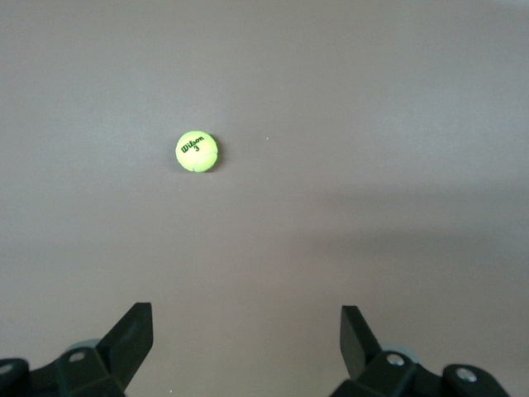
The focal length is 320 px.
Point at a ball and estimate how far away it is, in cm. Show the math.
Location: (195, 150)
Opposite edges: (175, 151), (217, 151)
Apparent size = 217 - 175 = 42 px
Actual size ≈ 6.8 cm
Depth = focal length · actual size / apparent size = 320 · 6.8 / 42 = 51.8 cm
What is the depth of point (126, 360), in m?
0.124
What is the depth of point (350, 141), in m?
0.575
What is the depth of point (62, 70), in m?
0.554
